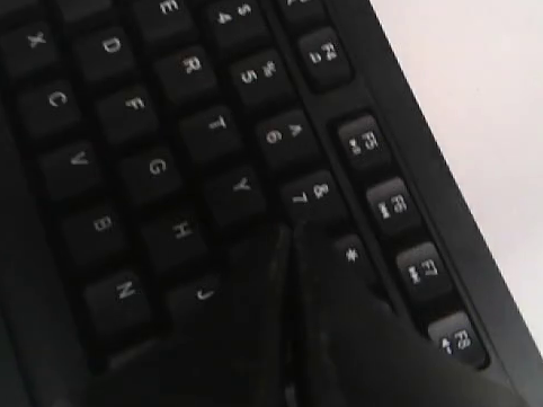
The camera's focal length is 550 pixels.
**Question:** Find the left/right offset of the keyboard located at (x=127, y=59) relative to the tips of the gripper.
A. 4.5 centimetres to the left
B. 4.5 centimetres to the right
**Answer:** A. 4.5 centimetres to the left

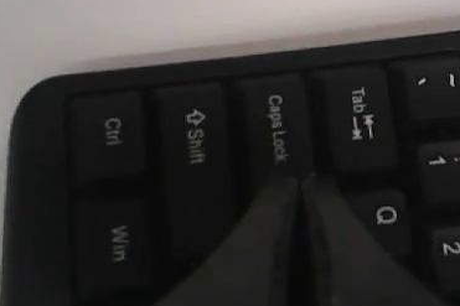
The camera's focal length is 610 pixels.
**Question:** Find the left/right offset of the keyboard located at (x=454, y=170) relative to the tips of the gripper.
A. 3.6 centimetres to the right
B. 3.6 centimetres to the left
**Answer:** A. 3.6 centimetres to the right

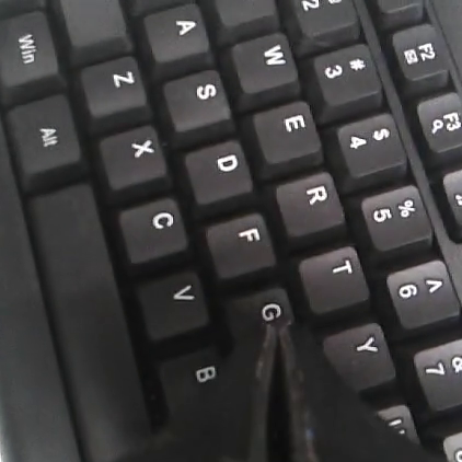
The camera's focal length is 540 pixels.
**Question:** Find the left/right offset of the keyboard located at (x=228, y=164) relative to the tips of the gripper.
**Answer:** 1.2 centimetres to the left.

